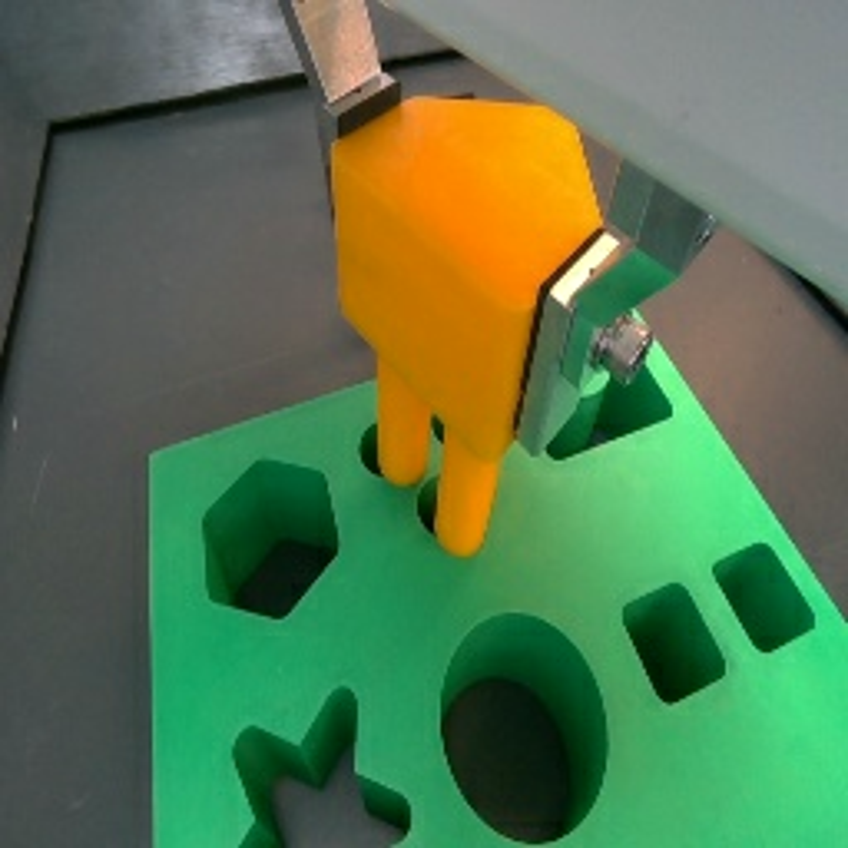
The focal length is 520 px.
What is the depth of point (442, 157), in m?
0.137
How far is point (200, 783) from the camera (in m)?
0.155
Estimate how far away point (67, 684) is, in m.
0.216
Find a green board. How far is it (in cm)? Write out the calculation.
Position in the image: (687, 660)
Edges: (154, 599), (826, 599)
Size in the image = 826 − 154 = 672 px
True size ≈ 24.0 cm
Distance from the camera = focal length × true size ÷ size in the image = 520 × 24.0 ÷ 672 = 18.6 cm
